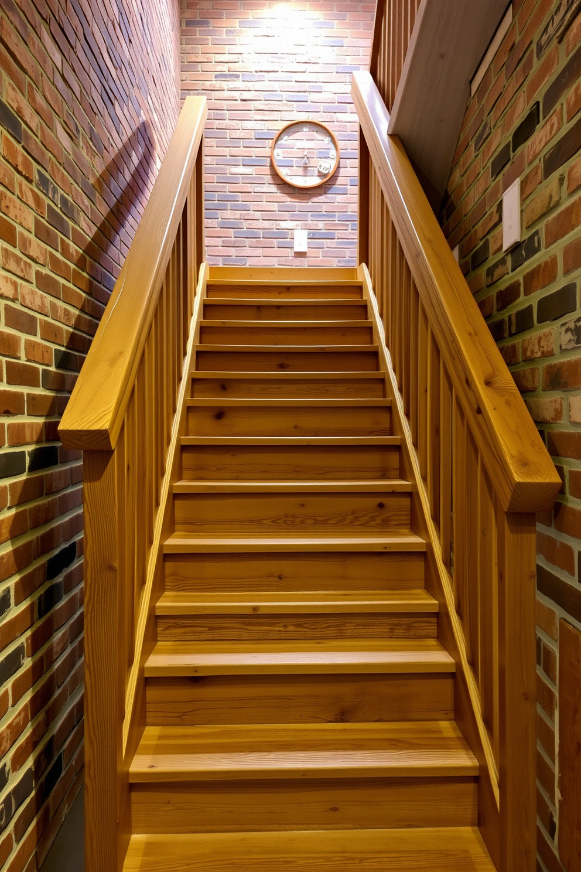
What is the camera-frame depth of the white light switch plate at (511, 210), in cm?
134.8
